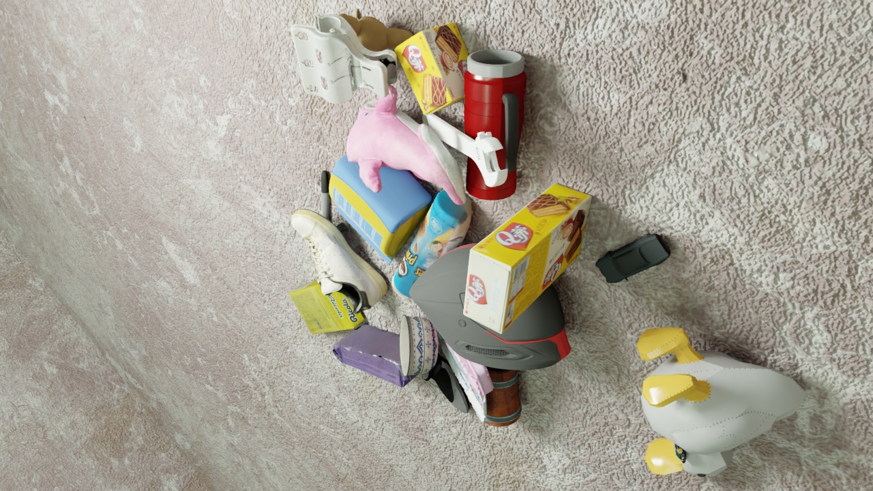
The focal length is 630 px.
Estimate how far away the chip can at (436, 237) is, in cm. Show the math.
Opposite edges: (456, 204), (406, 297)
Real span across the line of sight ≈ 18.4 cm
Apparent span = √((456 - 406)² + (297 - 204)²) = 106 px
Distance = focal length · real span / apparent span = 630 · 18.4 / 106 = 109.4 cm
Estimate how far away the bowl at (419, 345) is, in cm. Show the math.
Opposite edges: (417, 316), (417, 375)
Real span across the line of sight ≈ 11.1 cm
Apparent span = 375 - 316 = 59 px
Distance = focal length · real span / apparent span = 630 · 11.1 / 59 = 118.5 cm
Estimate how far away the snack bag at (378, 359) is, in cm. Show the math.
Opposite edges: (334, 344), (414, 377)
Real span across the line of sight ≈ 17.7 cm
Apparent span = √((414 - 334)² + (377 - 344)²) = 87 px
Distance = focal length · real span / apparent span = 630 · 17.7 / 87 = 128.2 cm
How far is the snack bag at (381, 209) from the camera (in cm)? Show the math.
Opposite edges: (339, 158), (411, 233)
Real span across the line of sight ≈ 18.6 cm
Apparent span = √((411 - 339)² + (233 - 158)²) = 104 px
Distance = focal length · real span / apparent span = 630 · 18.6 / 104 = 112.7 cm
